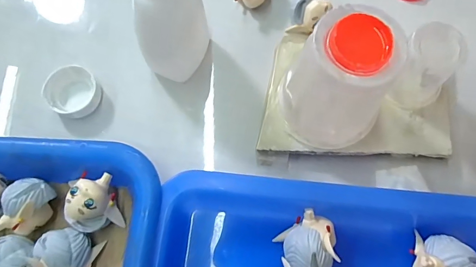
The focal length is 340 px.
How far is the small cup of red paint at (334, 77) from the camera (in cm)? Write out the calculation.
Edges: (379, 9), (306, 144)
Real size: about 7.5 cm
Size in the image = sqrt((379 - 306)^2 + (144 - 9)^2) = 153 px
Distance from the camera = focal length * real size / size in the image = 340 * 7.5 / 153 = 16.7 cm
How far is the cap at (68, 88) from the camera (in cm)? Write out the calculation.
Edges: (41, 91), (102, 91)
Real size: about 3.6 cm
Size in the image = 102 - 41 = 61 px
Distance from the camera = focal length * real size / size in the image = 340 * 3.6 / 61 = 20.1 cm
